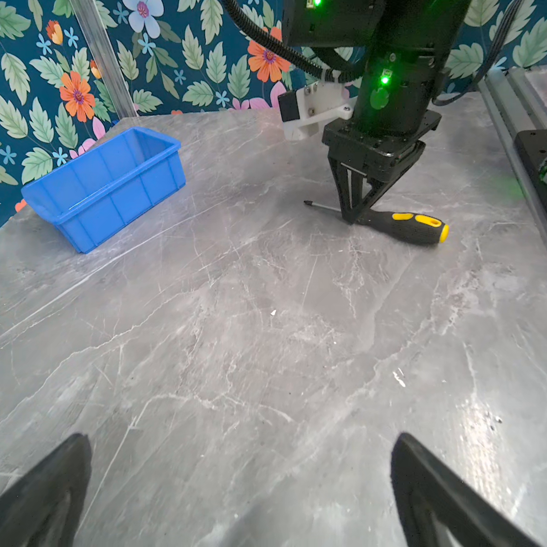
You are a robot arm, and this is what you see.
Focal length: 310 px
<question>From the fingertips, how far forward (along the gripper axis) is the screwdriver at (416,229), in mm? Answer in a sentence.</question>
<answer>Projected onto the approach axis, the distance from the fingertips to the screwdriver at (416,229) comes to 228 mm.</answer>
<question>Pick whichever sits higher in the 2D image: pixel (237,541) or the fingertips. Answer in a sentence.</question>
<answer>The fingertips are higher in the 2D image.</answer>
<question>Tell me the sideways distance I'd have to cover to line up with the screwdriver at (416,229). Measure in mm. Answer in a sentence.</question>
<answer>Lining my fingers up with the screwdriver at (416,229) takes a sideways move of 174 mm right.</answer>
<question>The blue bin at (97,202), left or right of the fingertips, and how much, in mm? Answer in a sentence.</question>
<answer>The lateral shift required before the jaws line up with the blue bin at (97,202) is 183 mm left.</answer>
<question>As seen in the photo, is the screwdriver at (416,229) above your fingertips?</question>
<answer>Yes.</answer>
